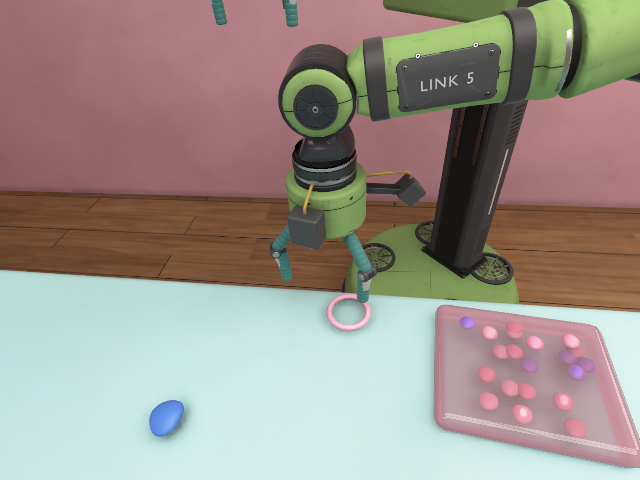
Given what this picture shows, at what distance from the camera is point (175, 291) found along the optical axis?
0.536 m

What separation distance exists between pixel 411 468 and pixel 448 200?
848mm

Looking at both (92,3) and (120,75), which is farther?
(120,75)

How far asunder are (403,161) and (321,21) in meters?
0.679

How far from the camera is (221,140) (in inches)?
70.56

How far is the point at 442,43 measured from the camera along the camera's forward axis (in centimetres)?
27.7

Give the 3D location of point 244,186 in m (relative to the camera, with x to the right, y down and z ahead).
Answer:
(-0.396, -0.280, 1.957)

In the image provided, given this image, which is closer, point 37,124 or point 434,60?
point 434,60

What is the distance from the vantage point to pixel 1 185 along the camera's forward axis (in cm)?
221.5

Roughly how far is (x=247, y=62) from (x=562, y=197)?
1.530 m

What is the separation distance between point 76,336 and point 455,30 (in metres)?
0.548

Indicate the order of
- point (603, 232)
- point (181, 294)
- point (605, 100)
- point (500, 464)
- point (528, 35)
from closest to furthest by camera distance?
point (528, 35)
point (500, 464)
point (181, 294)
point (605, 100)
point (603, 232)

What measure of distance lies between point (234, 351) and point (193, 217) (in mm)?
1566

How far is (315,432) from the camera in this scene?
0.379 meters

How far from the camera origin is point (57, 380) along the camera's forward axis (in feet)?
1.454

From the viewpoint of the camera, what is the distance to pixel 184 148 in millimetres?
1853

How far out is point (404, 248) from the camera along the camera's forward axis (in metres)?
1.282

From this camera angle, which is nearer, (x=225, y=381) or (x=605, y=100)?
(x=225, y=381)

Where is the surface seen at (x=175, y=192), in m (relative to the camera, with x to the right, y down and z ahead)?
(-0.795, -0.261, 2.054)

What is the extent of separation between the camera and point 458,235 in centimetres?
110.8

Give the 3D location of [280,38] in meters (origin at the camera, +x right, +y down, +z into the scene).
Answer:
(-0.153, -0.782, 1.450)

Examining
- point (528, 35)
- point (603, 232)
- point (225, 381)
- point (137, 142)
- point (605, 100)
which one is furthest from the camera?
point (137, 142)

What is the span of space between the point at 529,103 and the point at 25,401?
5.667 ft
